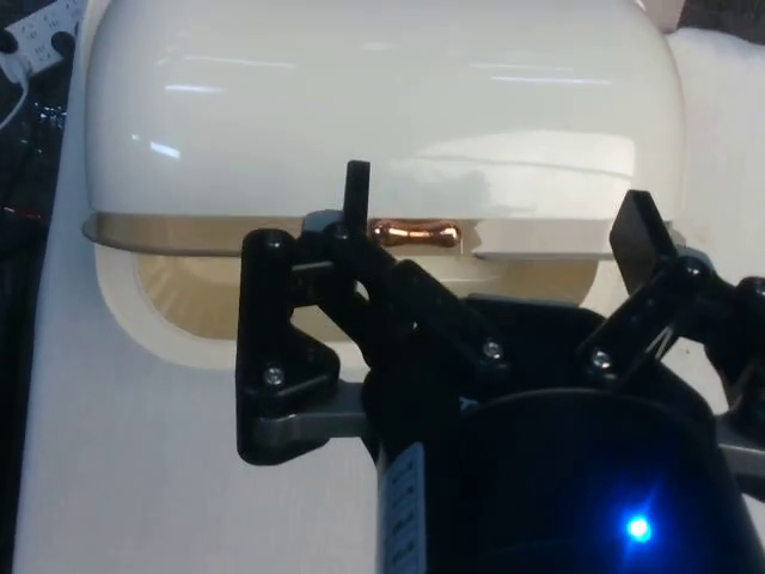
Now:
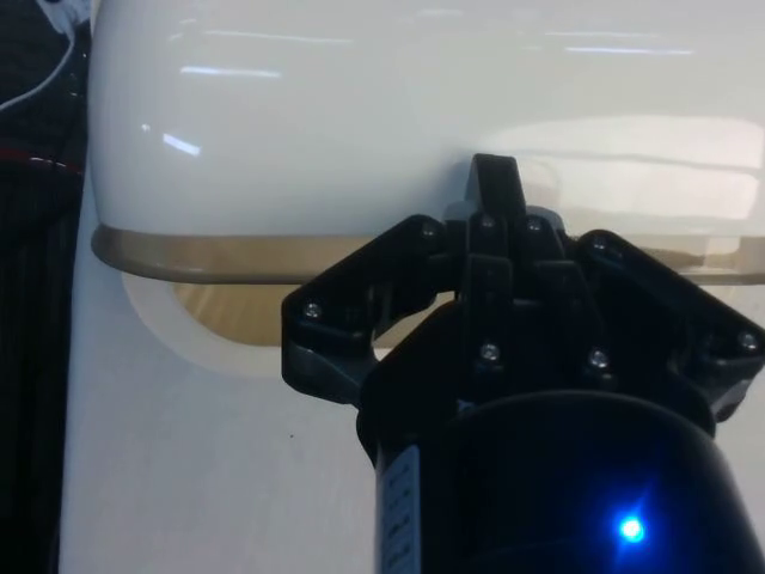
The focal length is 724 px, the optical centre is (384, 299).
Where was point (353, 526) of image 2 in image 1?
[300, 529]
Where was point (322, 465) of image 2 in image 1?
[271, 470]
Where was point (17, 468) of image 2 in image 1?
out of view
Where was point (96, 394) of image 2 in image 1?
[57, 404]
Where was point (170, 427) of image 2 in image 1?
[127, 436]
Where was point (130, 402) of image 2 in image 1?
[90, 412]
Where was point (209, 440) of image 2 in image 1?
[165, 448]
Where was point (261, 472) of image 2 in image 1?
[213, 479]
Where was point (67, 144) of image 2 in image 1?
[16, 188]
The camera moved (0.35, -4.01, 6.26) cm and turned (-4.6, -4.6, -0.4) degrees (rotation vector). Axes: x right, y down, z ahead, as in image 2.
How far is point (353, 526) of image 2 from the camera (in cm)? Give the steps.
In image 1: (300, 529)
Lens distortion: small
With the camera's turn undone = (300, 529) rotated by (4.6, 4.6, 0.4) degrees = (358, 465)
Parallax in y = 465 - 526 = -61 px
Pixels from centre = 465 - 299 = 166 px
Depth = (focal length × move down - pixels from centre × move ahead) / parallax = (724 × (-4.01) - 166 × 6.26) / (-61) = (-2903.24 - 1039.16) / (-61) = -3942.4 / (-61) = 64.6 cm
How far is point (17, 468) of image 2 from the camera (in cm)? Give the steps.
In image 1: out of view, so can't triangulate
Depth ≈ 147.0 cm
